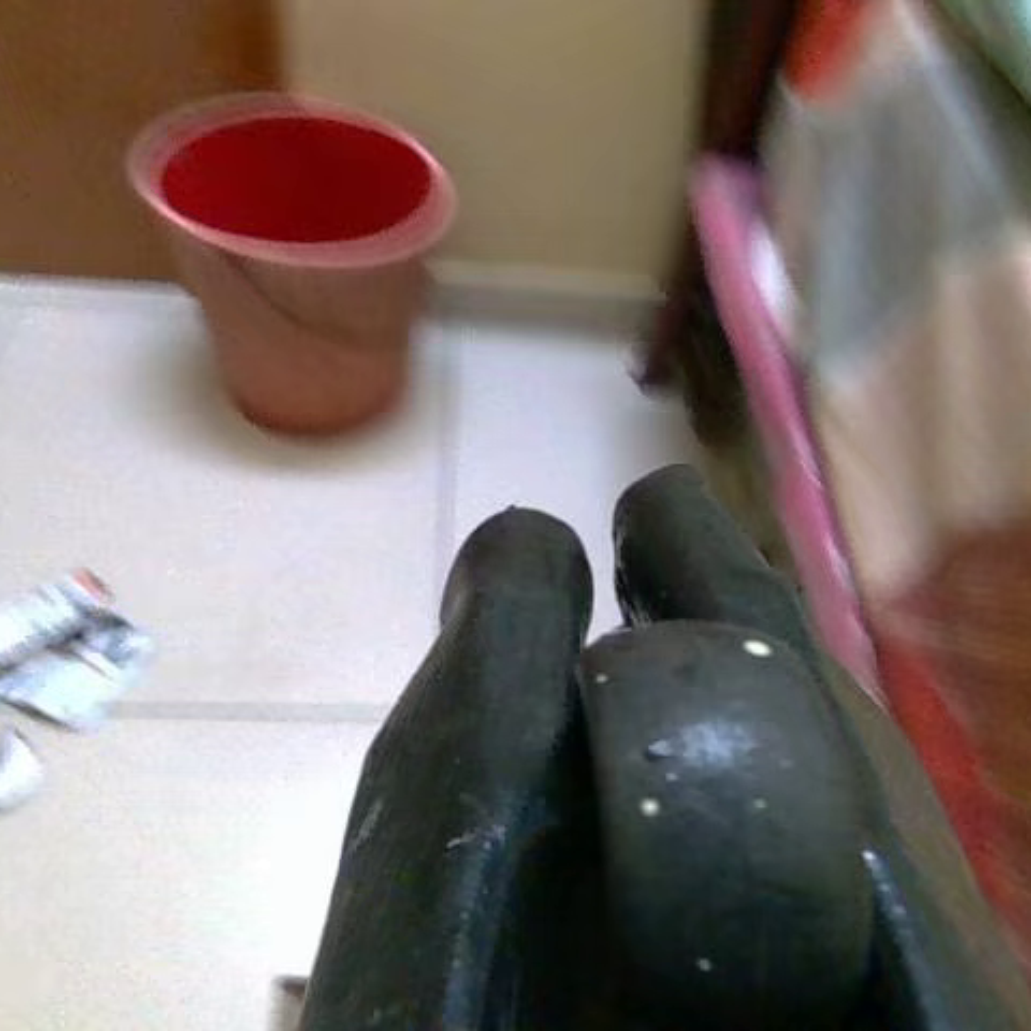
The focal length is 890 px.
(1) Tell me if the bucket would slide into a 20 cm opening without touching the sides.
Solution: no
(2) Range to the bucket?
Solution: 85.2 cm
